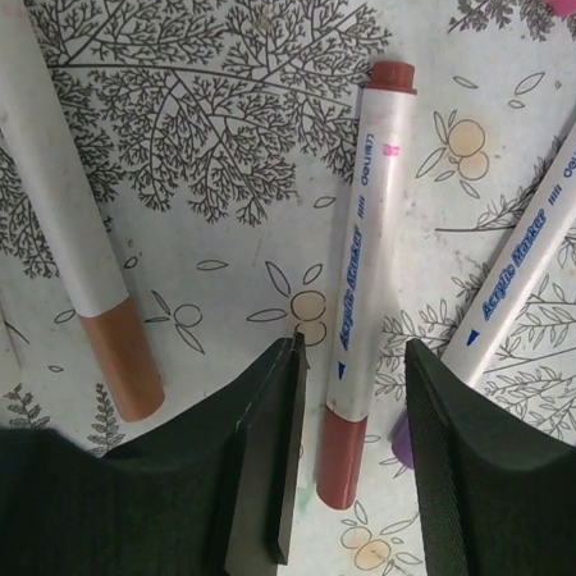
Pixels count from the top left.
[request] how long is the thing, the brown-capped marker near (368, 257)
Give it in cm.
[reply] 12.5 cm.
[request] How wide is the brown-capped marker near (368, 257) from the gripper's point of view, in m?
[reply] 0.014 m.
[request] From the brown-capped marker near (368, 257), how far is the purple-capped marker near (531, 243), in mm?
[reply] 45 mm.
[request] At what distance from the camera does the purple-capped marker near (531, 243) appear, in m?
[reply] 0.149 m.
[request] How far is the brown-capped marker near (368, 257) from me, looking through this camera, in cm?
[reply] 14.0 cm.
